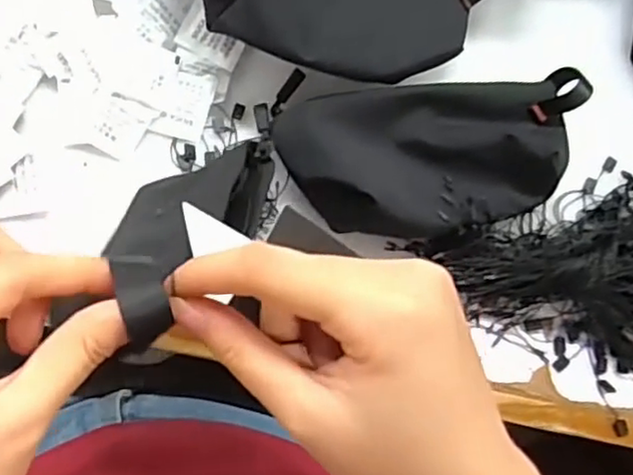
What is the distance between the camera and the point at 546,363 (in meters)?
0.452

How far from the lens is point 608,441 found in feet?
1.500

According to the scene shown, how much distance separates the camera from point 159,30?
40.2 cm

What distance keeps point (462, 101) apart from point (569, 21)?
0.116 metres

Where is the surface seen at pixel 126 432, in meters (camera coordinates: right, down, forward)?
(-0.099, 0.100, 0.324)

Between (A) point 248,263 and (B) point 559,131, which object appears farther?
(B) point 559,131

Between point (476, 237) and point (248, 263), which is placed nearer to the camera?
point (248, 263)

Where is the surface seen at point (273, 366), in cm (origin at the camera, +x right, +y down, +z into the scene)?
(-1.6, 4.2, 21.1)

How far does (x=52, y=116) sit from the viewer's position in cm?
38.4

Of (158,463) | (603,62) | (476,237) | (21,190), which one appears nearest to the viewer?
(158,463)

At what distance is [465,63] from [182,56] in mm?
193

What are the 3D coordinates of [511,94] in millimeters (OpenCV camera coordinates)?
(123, -94, 442)

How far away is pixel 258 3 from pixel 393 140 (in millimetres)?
121

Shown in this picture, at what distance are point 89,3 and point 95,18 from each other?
1.2 centimetres

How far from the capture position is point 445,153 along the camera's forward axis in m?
0.426

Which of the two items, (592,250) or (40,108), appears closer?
(40,108)

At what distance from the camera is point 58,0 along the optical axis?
0.391 metres

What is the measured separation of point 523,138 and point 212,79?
199 millimetres

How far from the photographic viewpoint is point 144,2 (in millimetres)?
400

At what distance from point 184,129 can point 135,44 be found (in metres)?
0.062

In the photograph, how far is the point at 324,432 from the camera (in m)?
0.210

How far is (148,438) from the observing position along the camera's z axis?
0.325 m

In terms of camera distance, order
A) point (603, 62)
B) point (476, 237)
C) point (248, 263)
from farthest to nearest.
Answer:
point (603, 62) > point (476, 237) > point (248, 263)
